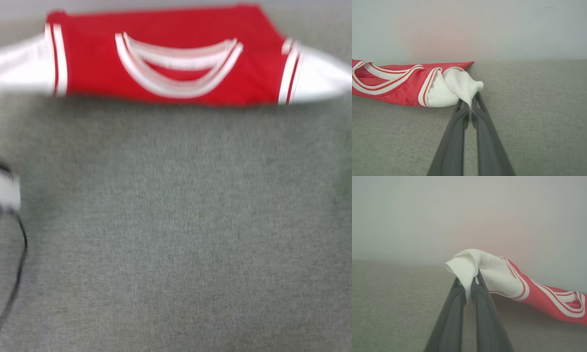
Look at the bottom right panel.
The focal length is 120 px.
(1) Tell me the distance between the pale wall at <416, 212> and the point at <545, 327>. (Unit: m) Reply in plain English.
Solution: 0.495 meters or so.
(2) Tell me the distance between the point at <365, 195> and the point at <557, 182>. (Unit: m) Reply in plain English.
Solution: 0.655 meters or so.
(3) Tell me the distance between the point at <372, 249> and the point at <504, 306>. (Unit: m) Reply in plain English.
Solution: 0.528 meters or so.
(4) Tell me the distance between the point at <374, 303> and the point at <364, 254>. (Unit: m) Reply in plain English.
Solution: 0.384 meters or so.
(5) Where along the depth axis is the point at <365, 195>, counting from the camera? (Unit: m) Reply in plain English.
Solution: Maybe 0.384 meters.
(6) the pale wall at <416, 212> vs the point at <545, 327>, which is further away
Reply in plain English.
Solution: My answer is the pale wall at <416, 212>.
(7) Which is closest to the camera between the point at <504, 306> and the point at <557, 182>? Reply in plain English.
Solution: Going with the point at <504, 306>.
(8) What's the depth to the point at <374, 303>? (Unit: m) Reply in plain English.
Solution: It's about 0.214 meters away.
